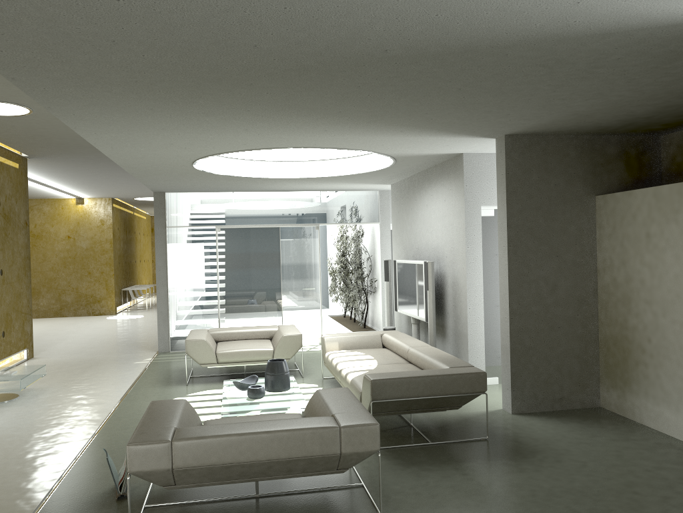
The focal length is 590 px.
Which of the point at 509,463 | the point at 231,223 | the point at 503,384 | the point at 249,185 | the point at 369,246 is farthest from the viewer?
the point at 369,246

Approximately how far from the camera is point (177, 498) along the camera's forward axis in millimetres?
3961

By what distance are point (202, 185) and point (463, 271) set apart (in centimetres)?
446

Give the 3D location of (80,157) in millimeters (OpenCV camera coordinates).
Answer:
(-4345, -1648, 9841)

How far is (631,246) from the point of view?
17.6 ft

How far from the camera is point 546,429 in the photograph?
17.1ft

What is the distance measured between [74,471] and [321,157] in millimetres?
5279

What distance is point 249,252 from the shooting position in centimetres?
1020

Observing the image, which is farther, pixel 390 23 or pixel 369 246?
pixel 369 246

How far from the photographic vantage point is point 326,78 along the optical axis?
12.1 ft

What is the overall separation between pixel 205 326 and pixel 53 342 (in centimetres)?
363

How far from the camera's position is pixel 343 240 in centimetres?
1210

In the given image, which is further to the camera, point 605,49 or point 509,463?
point 509,463

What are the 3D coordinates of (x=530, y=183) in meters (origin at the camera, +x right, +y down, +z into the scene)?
(1.84, -0.71, 5.76)

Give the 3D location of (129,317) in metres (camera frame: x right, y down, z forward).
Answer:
(-5.69, 1.64, 15.85)

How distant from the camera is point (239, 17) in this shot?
8.85 feet

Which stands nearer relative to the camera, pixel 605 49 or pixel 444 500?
pixel 605 49

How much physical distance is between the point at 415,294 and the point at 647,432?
3421 millimetres

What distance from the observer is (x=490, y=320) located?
698cm

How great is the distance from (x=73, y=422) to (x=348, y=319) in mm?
7654

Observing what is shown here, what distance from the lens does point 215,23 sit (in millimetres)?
2759

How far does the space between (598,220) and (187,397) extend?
4.82 meters

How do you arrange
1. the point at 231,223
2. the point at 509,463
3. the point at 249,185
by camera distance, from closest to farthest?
the point at 509,463 < the point at 249,185 < the point at 231,223
